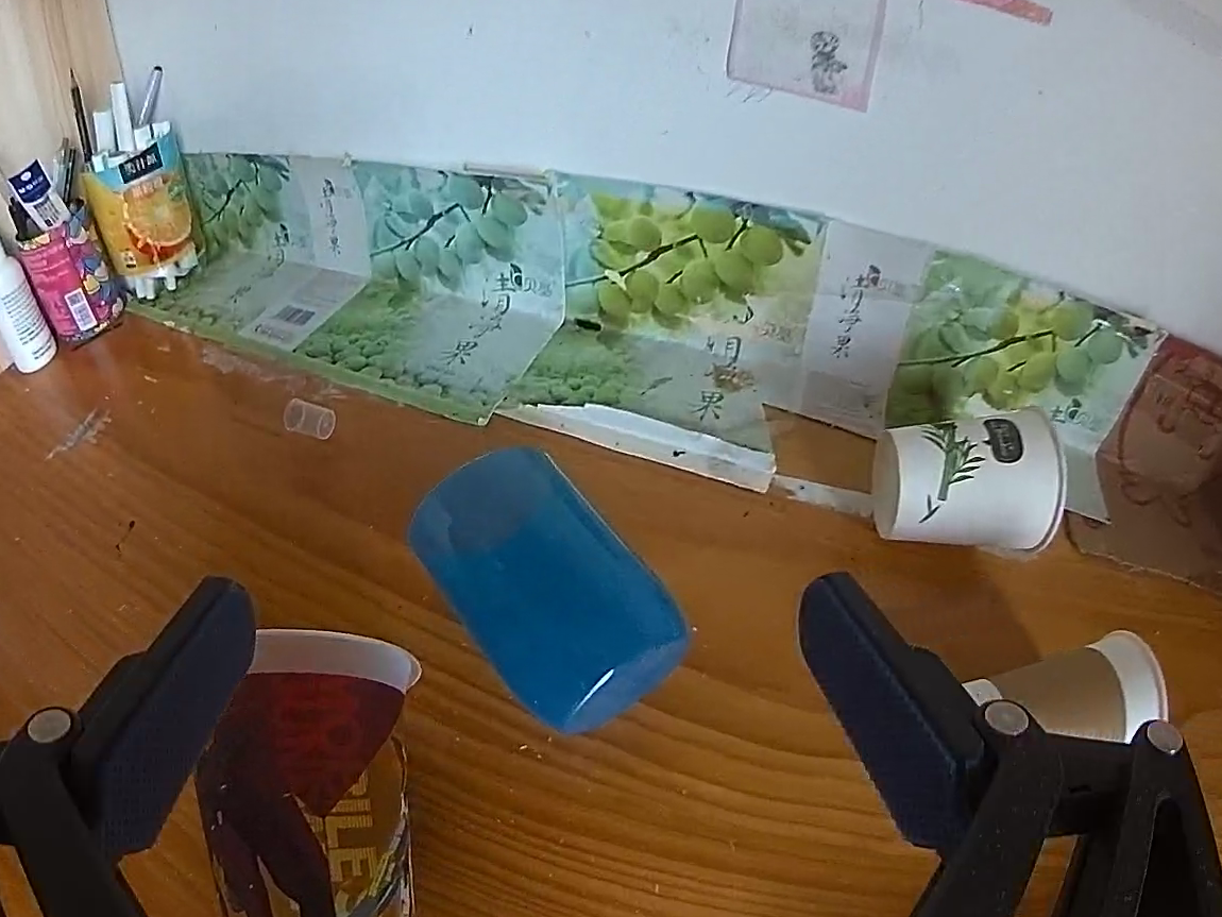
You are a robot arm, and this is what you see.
The tan paper cup at <304, 764> sits, compared with the blue cup at <575, 625>, to the left in the photo.
Along the image's vertical axis, the blue cup at <575, 625> is displaced from the tan paper cup at <304, 764> in this direction: up.
